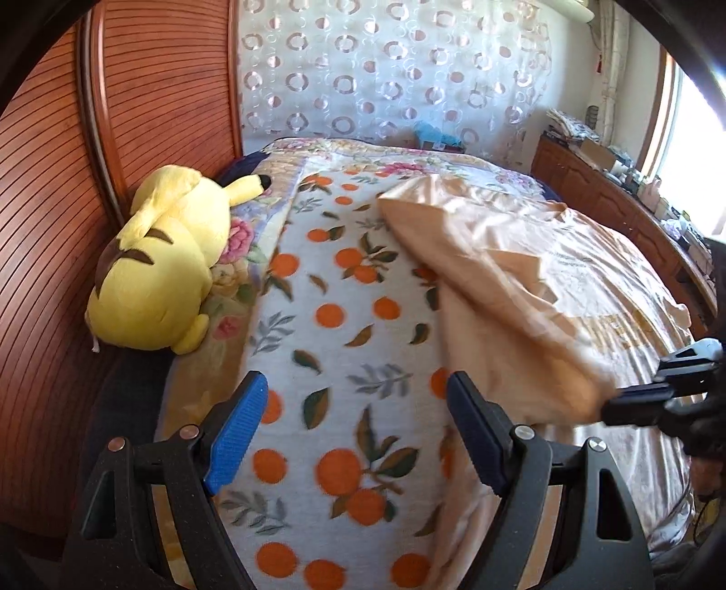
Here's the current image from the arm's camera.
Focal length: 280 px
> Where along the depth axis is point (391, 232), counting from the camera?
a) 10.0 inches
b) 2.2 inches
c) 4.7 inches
a) 10.0 inches
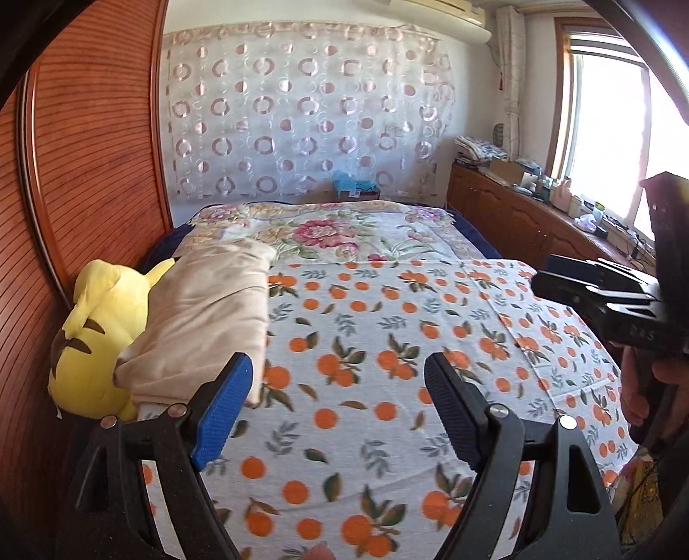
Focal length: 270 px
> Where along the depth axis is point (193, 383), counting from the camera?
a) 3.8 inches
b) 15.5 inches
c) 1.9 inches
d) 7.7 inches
d) 7.7 inches
